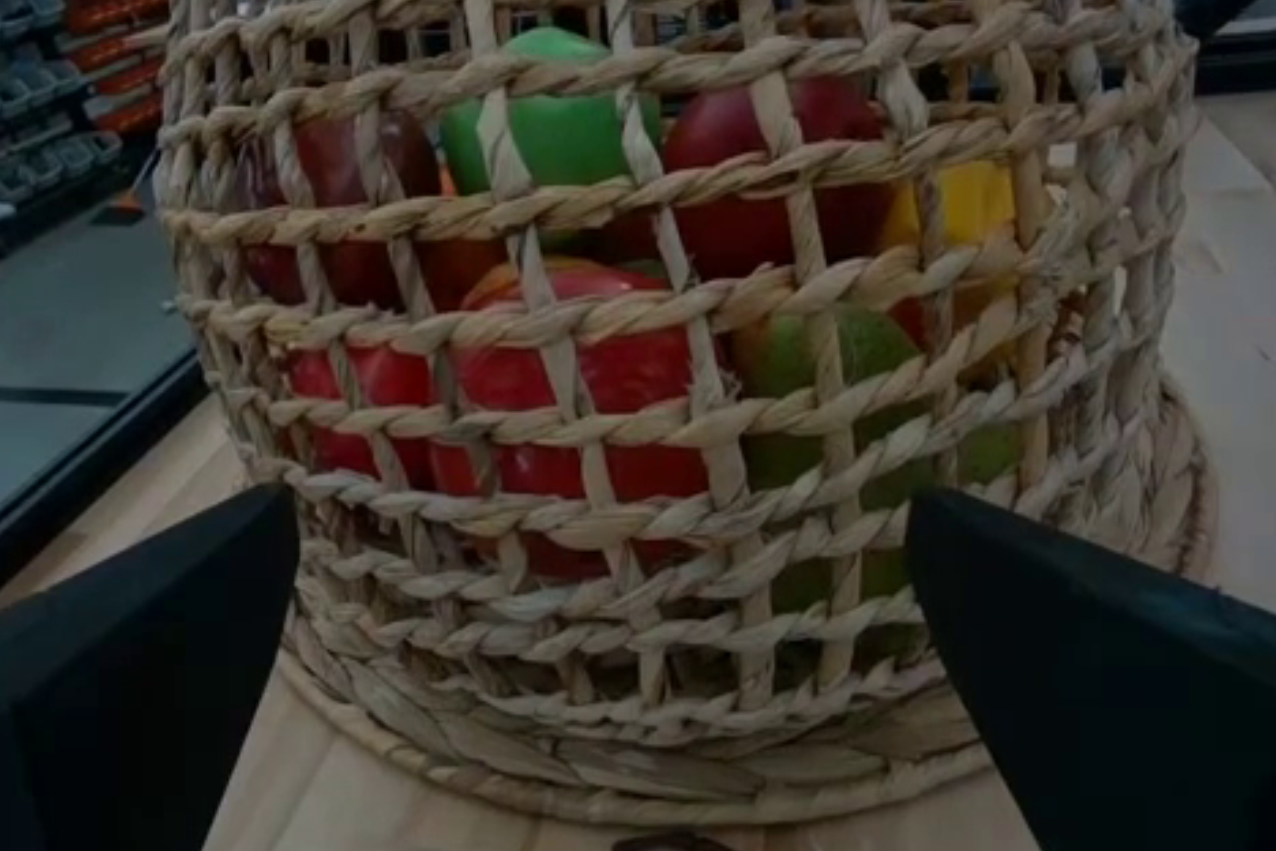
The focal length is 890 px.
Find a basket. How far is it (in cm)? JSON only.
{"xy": [827, 110], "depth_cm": 17.6}
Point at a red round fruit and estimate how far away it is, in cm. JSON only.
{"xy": [732, 230], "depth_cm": 17.8}
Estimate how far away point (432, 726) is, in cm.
25.6
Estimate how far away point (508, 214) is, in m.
0.174
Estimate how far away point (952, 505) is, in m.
0.100
